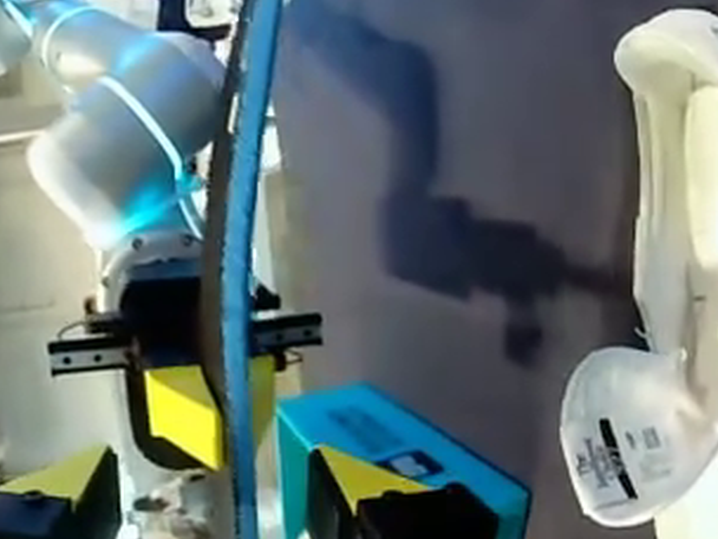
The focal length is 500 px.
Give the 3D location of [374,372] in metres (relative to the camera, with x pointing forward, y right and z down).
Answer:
(0.695, 0.025, 0.143)

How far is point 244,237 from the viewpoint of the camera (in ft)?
0.356

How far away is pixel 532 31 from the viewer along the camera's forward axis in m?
0.345

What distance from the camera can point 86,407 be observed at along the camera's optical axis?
22.640 ft

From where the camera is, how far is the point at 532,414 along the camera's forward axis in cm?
40.7

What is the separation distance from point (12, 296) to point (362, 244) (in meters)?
7.427

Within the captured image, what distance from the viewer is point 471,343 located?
486 millimetres

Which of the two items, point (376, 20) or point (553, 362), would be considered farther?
point (376, 20)

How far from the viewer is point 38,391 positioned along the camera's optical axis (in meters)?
6.547

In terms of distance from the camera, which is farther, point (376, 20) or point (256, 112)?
point (376, 20)

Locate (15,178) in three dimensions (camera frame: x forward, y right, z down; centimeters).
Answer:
(577.9, -479.0, -132.5)

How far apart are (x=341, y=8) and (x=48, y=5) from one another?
15.27 inches

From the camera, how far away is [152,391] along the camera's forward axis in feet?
0.526

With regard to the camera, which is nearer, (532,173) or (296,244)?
(532,173)

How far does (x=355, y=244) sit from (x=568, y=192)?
394 millimetres

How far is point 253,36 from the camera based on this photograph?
0.101m

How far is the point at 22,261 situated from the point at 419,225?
738.8cm

